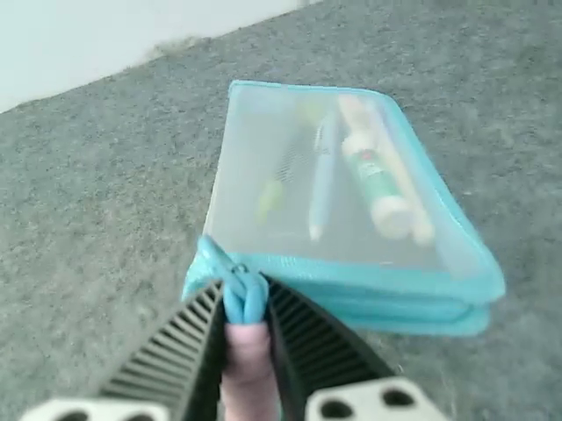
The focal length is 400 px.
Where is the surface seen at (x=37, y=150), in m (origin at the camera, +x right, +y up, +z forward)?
(-0.209, 0.052, 0.344)

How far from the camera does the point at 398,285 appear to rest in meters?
0.15

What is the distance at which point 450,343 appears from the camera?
0.19 meters

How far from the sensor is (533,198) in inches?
9.32

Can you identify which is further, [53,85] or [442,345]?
[53,85]

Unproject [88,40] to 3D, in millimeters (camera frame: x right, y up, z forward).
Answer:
(-181, 161, 376)

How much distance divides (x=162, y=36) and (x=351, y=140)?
0.25 meters

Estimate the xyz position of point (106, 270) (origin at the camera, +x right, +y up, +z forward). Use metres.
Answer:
(-0.109, -0.038, 0.252)

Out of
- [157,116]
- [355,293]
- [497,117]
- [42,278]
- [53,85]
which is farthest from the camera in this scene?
[53,85]

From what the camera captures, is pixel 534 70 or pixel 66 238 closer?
pixel 66 238

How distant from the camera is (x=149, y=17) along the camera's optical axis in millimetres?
383

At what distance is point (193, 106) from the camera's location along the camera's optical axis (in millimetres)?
347

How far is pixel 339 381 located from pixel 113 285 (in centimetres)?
19.8

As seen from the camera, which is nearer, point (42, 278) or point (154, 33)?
point (42, 278)

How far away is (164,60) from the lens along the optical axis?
0.40 metres

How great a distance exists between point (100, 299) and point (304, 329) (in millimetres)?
180

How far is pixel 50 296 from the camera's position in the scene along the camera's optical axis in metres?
0.25

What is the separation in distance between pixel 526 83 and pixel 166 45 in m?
0.33

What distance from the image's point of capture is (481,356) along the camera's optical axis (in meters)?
0.19

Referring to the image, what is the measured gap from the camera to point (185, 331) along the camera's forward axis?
100 mm

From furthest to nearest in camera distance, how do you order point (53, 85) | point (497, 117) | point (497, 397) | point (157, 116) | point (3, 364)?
point (53, 85) > point (157, 116) > point (497, 117) > point (3, 364) > point (497, 397)

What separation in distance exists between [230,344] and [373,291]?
64mm

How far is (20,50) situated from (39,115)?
0.193 feet
